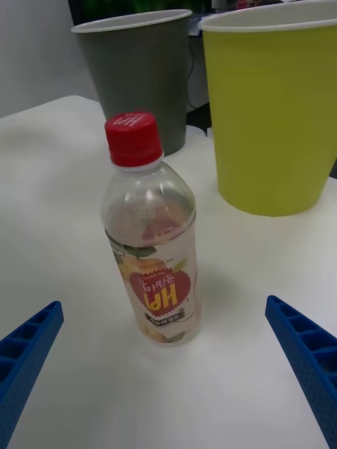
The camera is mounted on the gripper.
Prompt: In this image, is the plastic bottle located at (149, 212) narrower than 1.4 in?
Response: No.

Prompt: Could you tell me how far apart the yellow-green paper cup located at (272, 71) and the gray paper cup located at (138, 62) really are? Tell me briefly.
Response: Around 10.0 in, point to point.

